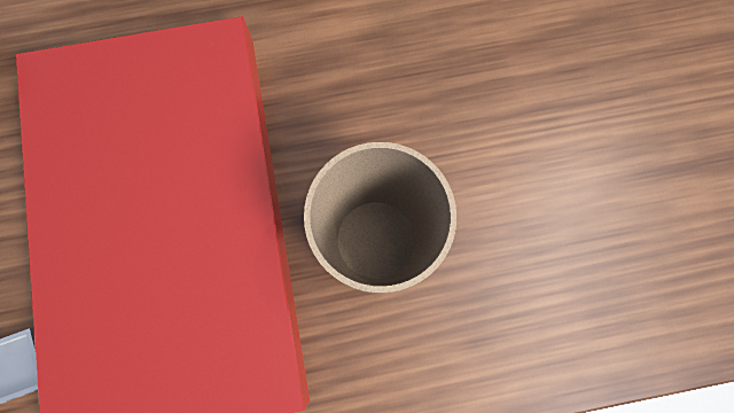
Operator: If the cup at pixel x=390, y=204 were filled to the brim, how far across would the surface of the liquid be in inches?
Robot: 2.8 inches
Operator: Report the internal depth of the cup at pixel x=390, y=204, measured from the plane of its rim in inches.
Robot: 3.9 inches
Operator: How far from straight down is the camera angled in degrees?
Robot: 11°
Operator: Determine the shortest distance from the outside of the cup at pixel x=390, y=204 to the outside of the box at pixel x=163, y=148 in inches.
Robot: 1.1 inches
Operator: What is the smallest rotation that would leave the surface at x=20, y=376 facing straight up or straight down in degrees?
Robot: 0°
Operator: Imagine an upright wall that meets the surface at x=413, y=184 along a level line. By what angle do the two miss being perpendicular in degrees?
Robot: 86°
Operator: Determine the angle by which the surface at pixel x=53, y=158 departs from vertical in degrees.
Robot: 90°
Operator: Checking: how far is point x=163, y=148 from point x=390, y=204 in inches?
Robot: 6.1 inches
